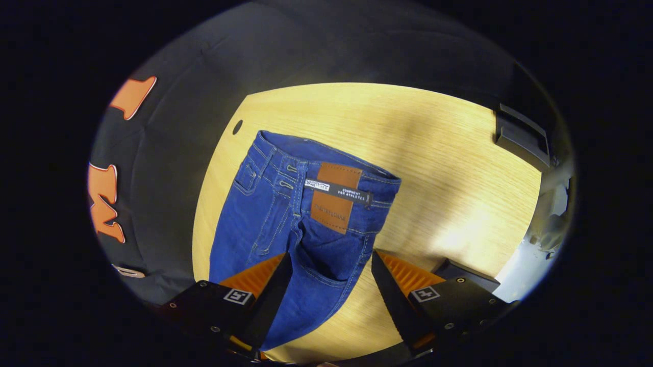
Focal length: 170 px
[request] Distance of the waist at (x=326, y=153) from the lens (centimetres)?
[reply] Approximately 21.5 cm
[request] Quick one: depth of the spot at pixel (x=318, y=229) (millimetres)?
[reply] Approximately 160 mm
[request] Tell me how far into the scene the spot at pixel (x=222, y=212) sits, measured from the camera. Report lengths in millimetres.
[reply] Approximately 334 mm
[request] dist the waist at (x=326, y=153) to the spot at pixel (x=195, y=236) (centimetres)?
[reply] Approximately 71.0 cm
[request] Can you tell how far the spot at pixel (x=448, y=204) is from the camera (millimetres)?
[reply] Approximately 127 mm
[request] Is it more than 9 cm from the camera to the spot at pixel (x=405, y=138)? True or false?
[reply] True
